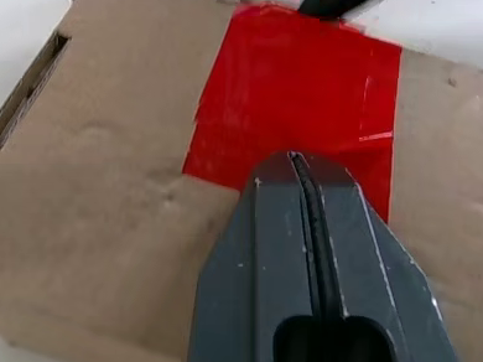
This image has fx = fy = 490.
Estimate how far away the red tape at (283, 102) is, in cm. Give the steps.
Actual size ≈ 4.5 cm
Edges: (204, 86), (394, 125)
Size in the image = sqrt((394 - 204)^2 + (125 - 86)^2) = 194 px
Distance from the camera = focal length * actual size / size in the image = 490 * 4.5 / 194 = 11.4 cm
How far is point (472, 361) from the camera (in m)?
0.089
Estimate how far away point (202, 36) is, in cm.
12.1
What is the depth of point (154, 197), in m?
0.097
